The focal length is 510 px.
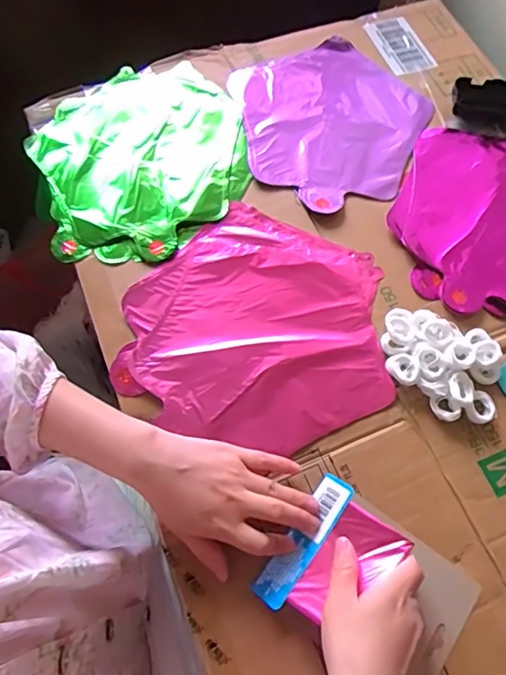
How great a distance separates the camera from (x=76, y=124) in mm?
602

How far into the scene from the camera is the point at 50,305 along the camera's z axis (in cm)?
99.2

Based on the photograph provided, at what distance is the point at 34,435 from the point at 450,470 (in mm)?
356

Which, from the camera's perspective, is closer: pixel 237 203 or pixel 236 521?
pixel 236 521

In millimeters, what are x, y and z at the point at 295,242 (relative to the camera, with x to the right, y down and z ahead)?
(45, -100, 536)

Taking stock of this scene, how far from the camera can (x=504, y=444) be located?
46.2 centimetres

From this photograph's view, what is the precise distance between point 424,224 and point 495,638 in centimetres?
38.9

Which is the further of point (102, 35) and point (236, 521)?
point (102, 35)

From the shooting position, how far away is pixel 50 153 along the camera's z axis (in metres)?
0.578

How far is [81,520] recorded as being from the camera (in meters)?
0.543

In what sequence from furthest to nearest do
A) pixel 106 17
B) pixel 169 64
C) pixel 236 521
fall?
pixel 106 17 → pixel 169 64 → pixel 236 521

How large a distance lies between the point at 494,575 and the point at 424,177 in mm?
411

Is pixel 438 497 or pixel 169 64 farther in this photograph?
pixel 169 64

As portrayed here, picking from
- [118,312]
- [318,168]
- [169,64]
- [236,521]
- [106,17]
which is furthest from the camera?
[106,17]

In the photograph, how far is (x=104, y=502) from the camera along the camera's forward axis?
0.569 meters

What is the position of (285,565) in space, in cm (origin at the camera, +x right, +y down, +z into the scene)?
(2.6, 18.7, 41.5)

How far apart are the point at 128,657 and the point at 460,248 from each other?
511mm

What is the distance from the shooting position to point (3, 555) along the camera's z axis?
0.990 feet

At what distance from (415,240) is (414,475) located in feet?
0.804

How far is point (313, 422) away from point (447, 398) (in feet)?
0.405

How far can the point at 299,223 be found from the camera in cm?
54.8

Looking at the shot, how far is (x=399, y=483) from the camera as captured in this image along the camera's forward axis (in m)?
0.447

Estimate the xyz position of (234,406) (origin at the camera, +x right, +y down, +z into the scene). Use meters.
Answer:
(-0.017, 0.063, 0.466)
